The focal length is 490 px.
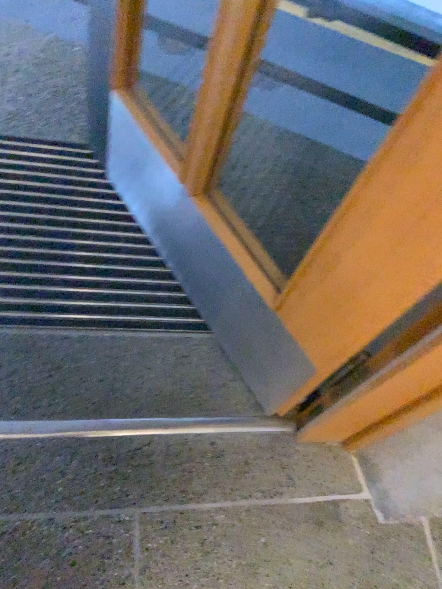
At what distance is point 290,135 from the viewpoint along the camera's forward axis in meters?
1.80

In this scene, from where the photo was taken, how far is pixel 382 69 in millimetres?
3691

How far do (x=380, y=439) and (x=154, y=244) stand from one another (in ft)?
2.49

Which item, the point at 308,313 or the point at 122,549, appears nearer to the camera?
the point at 308,313

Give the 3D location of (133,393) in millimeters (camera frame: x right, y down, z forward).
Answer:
(-208, 252, 1177)

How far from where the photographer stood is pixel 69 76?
1.67 metres

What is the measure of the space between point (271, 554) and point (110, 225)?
93 centimetres

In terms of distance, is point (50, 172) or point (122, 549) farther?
point (50, 172)

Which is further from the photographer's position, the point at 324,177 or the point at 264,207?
the point at 324,177

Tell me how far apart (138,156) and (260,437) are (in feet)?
2.54

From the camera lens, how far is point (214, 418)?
119cm

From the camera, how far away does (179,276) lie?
1.31m

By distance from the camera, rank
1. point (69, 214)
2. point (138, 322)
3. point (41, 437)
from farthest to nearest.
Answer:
point (69, 214), point (138, 322), point (41, 437)

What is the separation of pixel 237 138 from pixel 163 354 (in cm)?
88

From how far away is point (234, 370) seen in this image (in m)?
1.25

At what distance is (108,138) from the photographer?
1436 mm

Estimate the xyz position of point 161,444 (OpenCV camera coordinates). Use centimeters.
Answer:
(-14, 36, 113)

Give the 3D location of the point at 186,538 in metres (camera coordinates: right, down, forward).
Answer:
(-0.07, 0.53, 1.04)

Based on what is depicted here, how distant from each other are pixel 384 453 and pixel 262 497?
0.97 feet

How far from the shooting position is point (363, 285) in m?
0.77

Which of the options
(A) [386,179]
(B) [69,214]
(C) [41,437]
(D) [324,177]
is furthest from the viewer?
(D) [324,177]

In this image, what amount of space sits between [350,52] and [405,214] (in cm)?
356

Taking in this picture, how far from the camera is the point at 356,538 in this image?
1.12m
